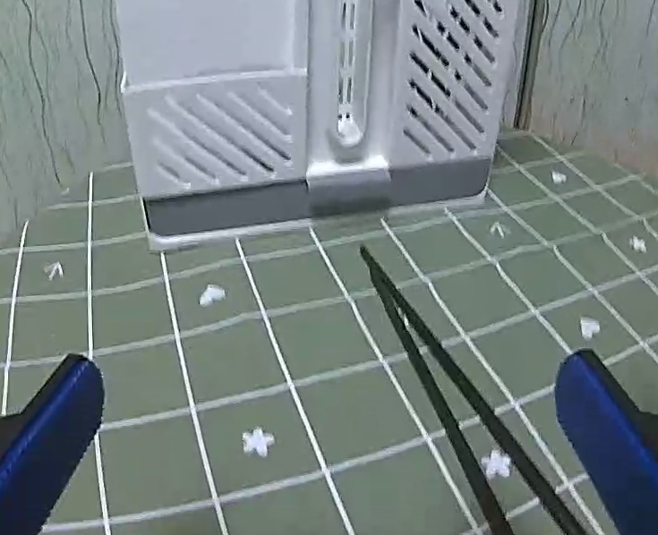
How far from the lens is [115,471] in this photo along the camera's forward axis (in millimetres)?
221

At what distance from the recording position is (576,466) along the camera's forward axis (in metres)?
0.227

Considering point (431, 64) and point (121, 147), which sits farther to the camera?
point (121, 147)

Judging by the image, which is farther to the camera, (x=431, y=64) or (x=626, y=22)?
(x=626, y=22)

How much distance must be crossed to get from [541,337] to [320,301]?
0.411 feet

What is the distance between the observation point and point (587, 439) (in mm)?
97

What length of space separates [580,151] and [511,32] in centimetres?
20.1

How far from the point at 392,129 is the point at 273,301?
4.99 inches

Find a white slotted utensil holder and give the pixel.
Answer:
(319, 92)

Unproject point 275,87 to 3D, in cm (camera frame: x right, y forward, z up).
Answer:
(-3.0, 29.2, 9.9)

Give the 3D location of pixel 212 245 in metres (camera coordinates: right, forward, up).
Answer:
(-0.074, 0.343, 0.013)

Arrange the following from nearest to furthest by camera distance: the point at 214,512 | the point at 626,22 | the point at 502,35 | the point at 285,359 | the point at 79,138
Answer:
the point at 214,512 → the point at 285,359 → the point at 502,35 → the point at 626,22 → the point at 79,138

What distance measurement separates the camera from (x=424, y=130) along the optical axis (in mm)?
336

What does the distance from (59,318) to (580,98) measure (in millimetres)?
702

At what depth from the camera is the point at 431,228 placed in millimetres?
365

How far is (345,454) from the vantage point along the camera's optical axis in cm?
23.5

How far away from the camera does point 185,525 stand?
20.5 cm

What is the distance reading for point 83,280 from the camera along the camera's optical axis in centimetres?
31.6

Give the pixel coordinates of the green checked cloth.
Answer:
(238, 352)
